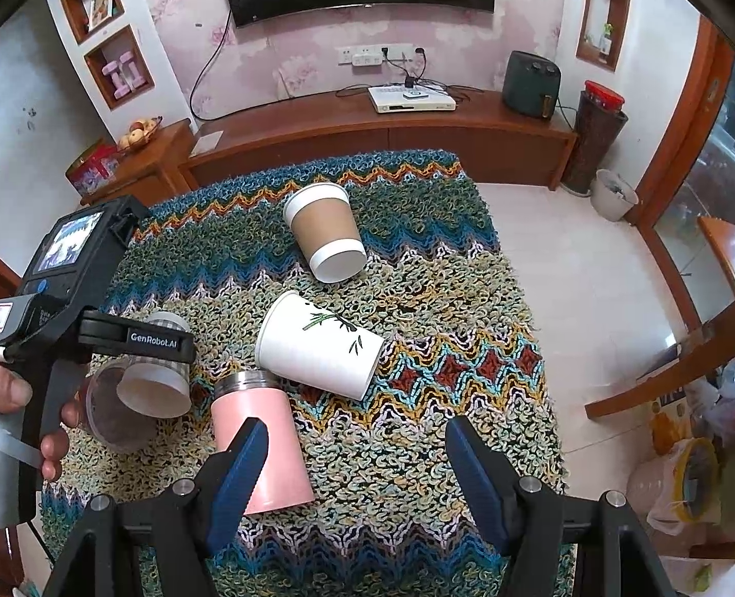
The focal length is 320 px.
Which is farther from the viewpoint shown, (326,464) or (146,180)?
(146,180)

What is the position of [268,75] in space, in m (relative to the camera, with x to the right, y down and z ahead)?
(-0.437, -1.057, 1.154)

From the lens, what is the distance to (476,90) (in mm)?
1253

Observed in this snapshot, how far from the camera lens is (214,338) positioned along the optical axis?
297 mm

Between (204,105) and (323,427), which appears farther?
(204,105)

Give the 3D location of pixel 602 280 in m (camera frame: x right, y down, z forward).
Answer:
(1.011, -0.113, 1.093)

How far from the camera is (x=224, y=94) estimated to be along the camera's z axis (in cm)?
118.2

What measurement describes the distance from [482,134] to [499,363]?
1.196m

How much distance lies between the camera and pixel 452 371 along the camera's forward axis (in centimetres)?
26.3

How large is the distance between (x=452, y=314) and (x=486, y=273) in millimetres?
64

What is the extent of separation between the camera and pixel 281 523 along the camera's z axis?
0.670 ft

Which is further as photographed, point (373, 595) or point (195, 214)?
point (195, 214)

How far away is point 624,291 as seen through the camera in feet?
3.480

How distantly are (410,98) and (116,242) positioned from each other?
4.146ft

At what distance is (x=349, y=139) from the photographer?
3.706 ft

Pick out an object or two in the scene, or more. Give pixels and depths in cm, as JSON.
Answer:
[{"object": "pink flask", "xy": [280, 455], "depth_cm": 18.8}]

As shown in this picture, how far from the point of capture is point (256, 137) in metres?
1.097

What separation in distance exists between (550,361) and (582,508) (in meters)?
1.050
